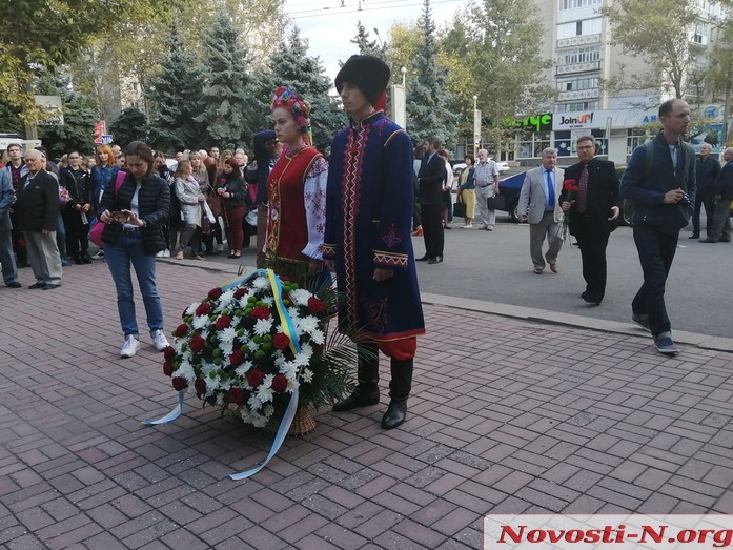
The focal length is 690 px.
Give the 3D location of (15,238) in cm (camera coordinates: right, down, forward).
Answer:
(-613, -64, 1185)

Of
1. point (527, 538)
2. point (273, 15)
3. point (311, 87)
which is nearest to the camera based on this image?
point (527, 538)

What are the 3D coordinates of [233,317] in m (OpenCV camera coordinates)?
(-0.78, 0.25, 4.03)

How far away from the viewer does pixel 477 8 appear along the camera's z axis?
4910 cm

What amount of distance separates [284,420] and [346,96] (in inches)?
76.3

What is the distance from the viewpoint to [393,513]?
3.22 metres

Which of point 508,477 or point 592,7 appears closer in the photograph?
point 508,477

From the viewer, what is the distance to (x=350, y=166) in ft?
13.5

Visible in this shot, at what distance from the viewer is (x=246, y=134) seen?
30423 mm

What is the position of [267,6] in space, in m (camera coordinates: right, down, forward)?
(-6.47, -17.54, 44.84)

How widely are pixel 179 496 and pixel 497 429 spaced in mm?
1911

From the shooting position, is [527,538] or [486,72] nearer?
[527,538]

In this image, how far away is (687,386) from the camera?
4.92 m

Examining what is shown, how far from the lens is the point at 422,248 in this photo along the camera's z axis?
1297 centimetres

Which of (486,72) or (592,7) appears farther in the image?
(592,7)

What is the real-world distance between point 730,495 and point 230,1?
1746 inches

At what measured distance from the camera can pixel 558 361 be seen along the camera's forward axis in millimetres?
5583

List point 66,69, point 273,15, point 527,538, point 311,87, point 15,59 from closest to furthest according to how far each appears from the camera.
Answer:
1. point 527,538
2. point 15,59
3. point 311,87
4. point 66,69
5. point 273,15

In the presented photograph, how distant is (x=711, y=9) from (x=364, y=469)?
208ft

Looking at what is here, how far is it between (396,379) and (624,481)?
143 cm

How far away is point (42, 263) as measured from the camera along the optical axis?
9712 mm

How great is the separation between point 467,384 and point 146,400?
2.33 m

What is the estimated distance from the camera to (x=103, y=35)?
1767 centimetres
